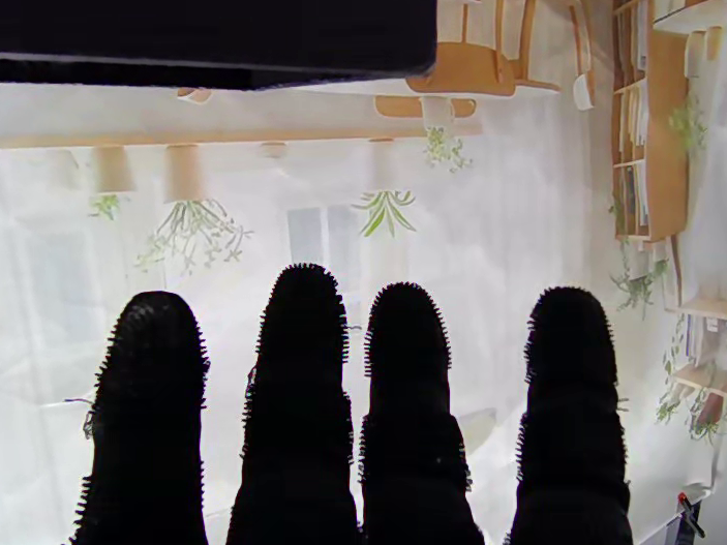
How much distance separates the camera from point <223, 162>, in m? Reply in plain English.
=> Point <223, 162> appears at a camera distance of 0.527 m.
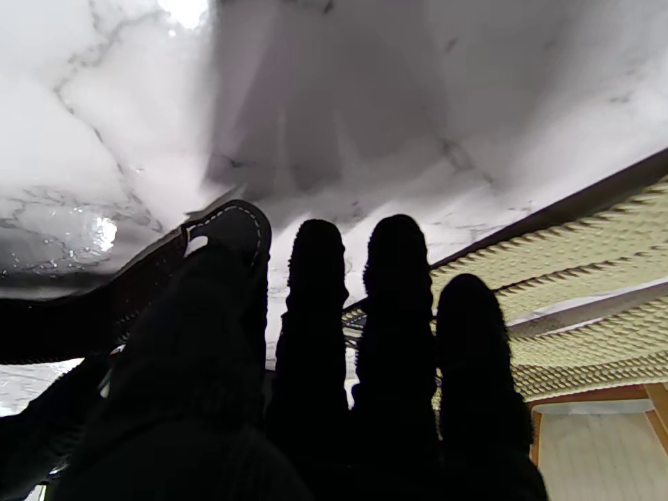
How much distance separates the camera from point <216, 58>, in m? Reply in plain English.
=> Point <216, 58> appears at a camera distance of 0.085 m.
